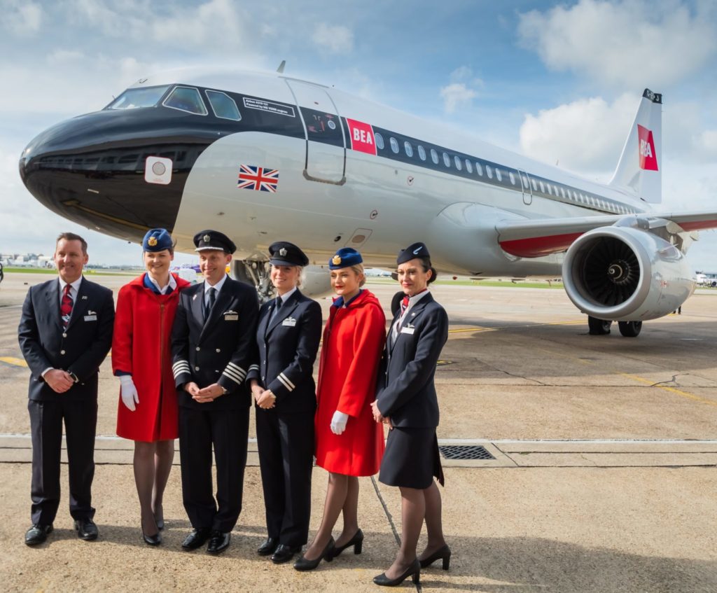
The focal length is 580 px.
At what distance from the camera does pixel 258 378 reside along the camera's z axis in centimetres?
301

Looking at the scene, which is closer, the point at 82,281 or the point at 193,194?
the point at 82,281

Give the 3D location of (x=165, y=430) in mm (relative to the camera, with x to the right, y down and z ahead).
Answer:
(-1037, 719, 3090)

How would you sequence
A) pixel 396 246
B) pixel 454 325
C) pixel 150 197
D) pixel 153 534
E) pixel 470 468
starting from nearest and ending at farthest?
pixel 153 534
pixel 470 468
pixel 150 197
pixel 396 246
pixel 454 325

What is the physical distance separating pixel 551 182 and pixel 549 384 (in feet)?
24.3

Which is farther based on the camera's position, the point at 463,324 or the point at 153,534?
the point at 463,324

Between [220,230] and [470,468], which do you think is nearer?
[470,468]

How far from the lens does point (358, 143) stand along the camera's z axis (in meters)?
8.21

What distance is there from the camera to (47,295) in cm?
312

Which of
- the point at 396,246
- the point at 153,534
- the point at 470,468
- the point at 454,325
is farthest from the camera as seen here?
the point at 454,325

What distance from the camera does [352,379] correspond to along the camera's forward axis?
9.08 ft

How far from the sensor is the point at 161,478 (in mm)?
3176

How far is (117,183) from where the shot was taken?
6.32 meters

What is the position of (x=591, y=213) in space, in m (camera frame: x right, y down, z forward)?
(6.00, -2.15, 14.81)

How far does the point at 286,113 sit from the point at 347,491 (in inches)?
228

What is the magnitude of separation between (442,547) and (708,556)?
1.30m

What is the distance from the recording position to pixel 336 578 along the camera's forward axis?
2588mm

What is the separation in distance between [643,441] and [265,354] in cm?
333

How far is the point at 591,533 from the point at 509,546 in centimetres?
48

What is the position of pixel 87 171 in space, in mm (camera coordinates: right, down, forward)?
(-2910, -1344, 6168)

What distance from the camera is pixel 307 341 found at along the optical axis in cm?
288

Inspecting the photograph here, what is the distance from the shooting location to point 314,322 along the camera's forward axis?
2.94 metres

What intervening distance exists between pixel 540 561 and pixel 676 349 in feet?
31.6
